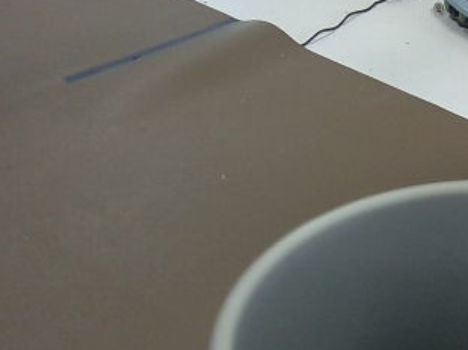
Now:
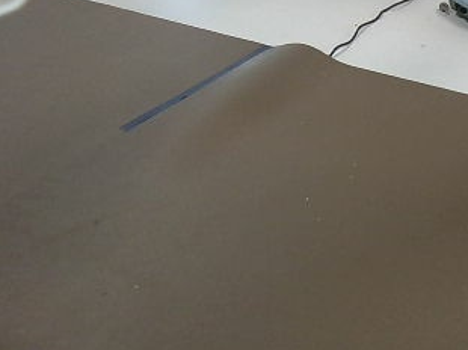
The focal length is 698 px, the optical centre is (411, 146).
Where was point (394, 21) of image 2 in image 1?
[386, 14]
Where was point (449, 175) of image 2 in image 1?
[372, 175]
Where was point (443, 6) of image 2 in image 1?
[438, 6]
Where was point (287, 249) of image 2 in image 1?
[187, 224]
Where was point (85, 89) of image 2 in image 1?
[43, 36]
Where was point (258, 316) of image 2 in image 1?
[136, 285]
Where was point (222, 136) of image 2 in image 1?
[161, 102]
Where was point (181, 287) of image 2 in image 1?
[70, 245]
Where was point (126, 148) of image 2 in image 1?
[62, 100]
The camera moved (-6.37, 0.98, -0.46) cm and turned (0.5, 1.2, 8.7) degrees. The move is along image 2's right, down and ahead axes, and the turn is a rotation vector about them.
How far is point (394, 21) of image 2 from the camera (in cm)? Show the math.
In image 1: (386, 14)
Lens distortion: small
Corrected for the turn = (386, 14) rotated by (-0.5, -1.2, -8.7) degrees = (352, 27)
Disparity in x = 352 - 394 = -42 px
Pixels from centre = 352 - 411 = -59 px
Depth = (focal length × move right - pixels from centre × move ahead) / disparity = (698 × (-6.37) - (-59) × (-0.46)) / (-42) = (-4446.26 - 27.14) / (-42) = -4473.4 / (-42) = 106.5 cm
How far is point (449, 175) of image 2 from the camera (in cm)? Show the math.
In image 1: (372, 175)
Lens distortion: small
Corrected for the turn = (372, 175) rotated by (-0.5, -1.2, -8.7) degrees = (363, 188)
Disparity in x = 363 - 449 = -86 px
Pixels from centre = 363 - 411 = -48 px
Depth = (focal length × move right - pixels from centre × move ahead) / disparity = (698 × (-6.37) - (-48) × (-0.46)) / (-86) = (-4446.26 - 22.08) / (-86) = -4468.34 / (-86) = 52.0 cm
